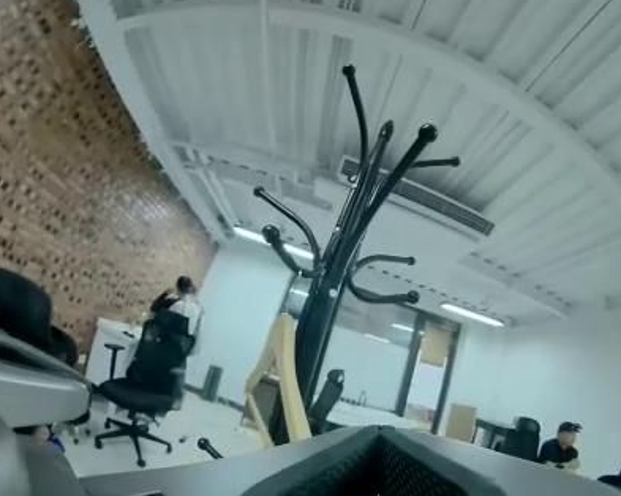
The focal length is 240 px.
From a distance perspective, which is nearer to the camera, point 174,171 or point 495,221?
point 495,221

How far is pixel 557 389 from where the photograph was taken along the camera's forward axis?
9.839 feet

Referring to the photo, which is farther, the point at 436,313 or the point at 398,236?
the point at 436,313

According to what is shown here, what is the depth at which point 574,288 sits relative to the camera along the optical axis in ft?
10.056

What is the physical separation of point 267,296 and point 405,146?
16.650ft

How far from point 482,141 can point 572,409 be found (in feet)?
18.258

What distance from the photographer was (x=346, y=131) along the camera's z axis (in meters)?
2.781

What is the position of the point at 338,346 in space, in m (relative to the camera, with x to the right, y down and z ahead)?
(0.709, 2.681, 6.238)

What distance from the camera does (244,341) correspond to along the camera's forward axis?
5.912m

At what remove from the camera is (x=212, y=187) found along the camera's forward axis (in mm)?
4348

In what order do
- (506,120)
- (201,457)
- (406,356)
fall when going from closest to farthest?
(506,120)
(201,457)
(406,356)

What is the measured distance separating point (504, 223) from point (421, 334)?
15.717 feet

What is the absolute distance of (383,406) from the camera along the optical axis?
559.2 centimetres

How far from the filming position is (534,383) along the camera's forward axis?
3700mm

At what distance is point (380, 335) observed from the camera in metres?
6.424

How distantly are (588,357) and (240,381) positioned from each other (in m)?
8.111

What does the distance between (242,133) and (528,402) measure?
8087 millimetres

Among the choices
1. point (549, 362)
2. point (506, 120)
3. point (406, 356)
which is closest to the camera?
point (506, 120)

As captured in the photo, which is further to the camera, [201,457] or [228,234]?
[228,234]

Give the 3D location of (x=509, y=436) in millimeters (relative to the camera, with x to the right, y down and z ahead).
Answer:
(2500, 2391, 1831)

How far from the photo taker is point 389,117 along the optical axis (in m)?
2.380

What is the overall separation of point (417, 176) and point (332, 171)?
46.13 inches

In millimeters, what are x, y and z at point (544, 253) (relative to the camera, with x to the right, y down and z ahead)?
(3734, -101, 2842)
